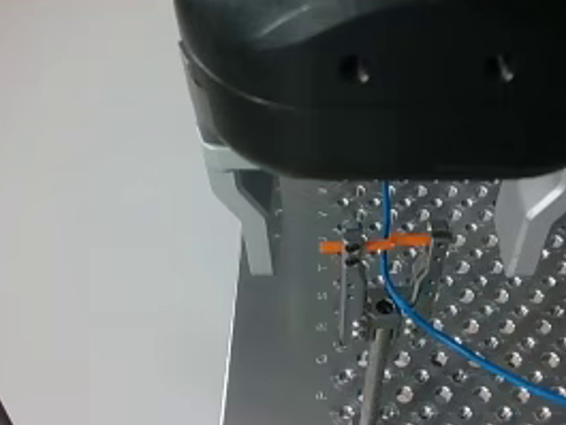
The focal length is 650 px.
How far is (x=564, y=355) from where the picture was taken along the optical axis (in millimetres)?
339

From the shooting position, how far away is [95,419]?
0.357 m

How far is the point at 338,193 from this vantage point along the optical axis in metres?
0.419

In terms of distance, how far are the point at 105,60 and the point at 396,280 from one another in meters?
0.325

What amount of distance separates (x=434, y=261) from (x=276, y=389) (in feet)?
0.551

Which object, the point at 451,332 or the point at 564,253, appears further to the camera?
the point at 564,253

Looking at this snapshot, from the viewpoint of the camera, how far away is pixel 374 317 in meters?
0.223

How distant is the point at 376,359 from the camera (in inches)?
9.77

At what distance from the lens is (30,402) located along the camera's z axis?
0.366 meters

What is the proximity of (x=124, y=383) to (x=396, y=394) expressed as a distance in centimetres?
15.0

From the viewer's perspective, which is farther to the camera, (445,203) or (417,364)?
(445,203)

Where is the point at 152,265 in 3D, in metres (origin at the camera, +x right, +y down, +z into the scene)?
(-0.081, 0.034, 0.418)

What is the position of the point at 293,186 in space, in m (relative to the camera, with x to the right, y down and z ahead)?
(0.007, -0.017, 0.425)

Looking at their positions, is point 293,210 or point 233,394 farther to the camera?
point 293,210

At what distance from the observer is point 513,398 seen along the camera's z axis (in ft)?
1.068

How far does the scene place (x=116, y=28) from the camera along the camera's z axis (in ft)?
1.921

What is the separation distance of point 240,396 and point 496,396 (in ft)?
0.435

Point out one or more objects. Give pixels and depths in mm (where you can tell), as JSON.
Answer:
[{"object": "post", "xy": [370, 379], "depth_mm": 263}, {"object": "orange clip", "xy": [376, 246]}, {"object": "blue cable", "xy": [488, 366]}]
